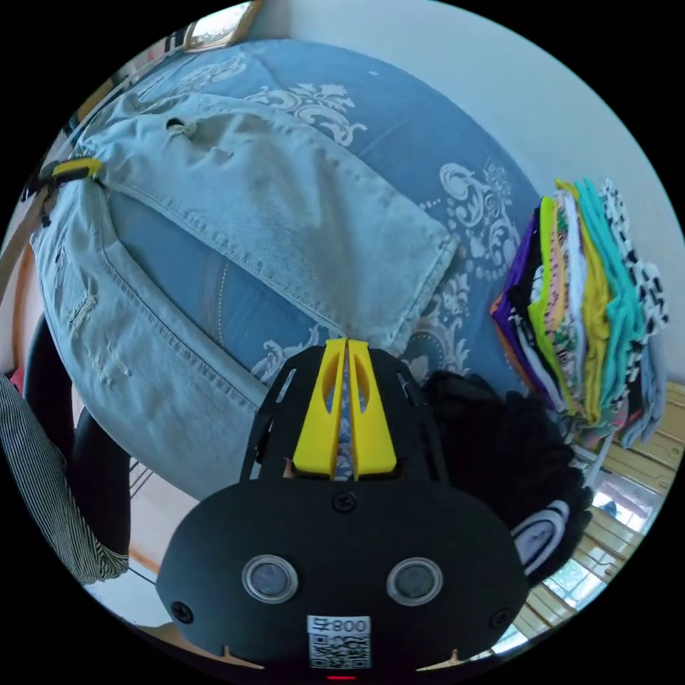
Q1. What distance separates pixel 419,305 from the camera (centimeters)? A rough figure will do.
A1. ~23 cm

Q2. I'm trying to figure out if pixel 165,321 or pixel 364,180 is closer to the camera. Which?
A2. pixel 165,321

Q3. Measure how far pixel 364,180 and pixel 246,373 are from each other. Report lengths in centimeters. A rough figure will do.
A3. ~28 cm

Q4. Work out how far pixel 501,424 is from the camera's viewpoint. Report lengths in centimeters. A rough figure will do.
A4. ~14 cm

